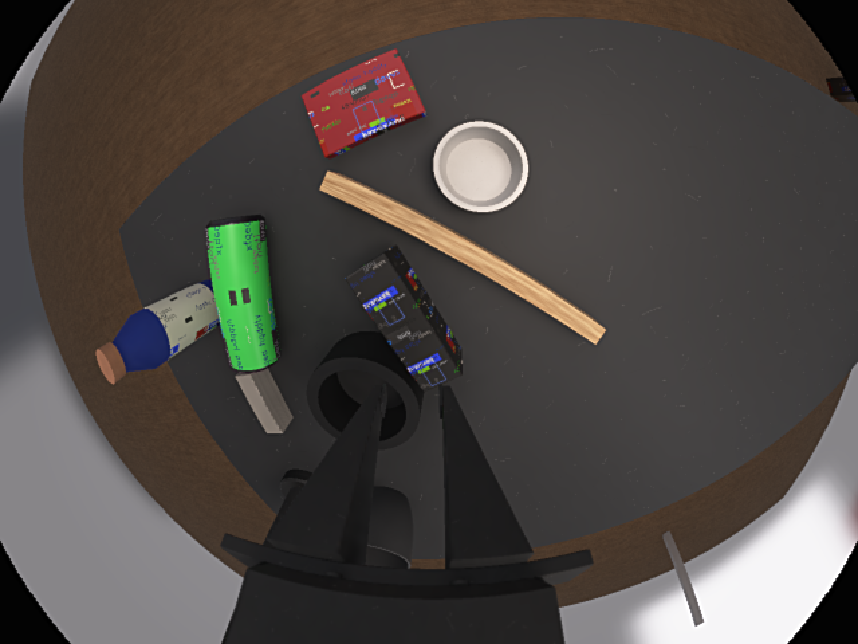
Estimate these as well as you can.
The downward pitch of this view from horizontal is 67°.
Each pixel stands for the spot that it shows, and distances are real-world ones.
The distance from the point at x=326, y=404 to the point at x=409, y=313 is 12.2 centimetres.
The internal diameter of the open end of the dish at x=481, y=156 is 5.7 centimetres.
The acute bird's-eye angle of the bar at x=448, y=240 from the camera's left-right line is 28°.
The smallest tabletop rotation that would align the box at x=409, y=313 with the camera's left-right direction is 59°.
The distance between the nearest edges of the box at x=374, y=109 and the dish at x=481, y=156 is 2.6 centimetres.
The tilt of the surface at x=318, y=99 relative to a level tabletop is 0°.
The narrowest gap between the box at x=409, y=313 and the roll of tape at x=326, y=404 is 0.5 centimetres.
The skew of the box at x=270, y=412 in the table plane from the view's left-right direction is 77°.
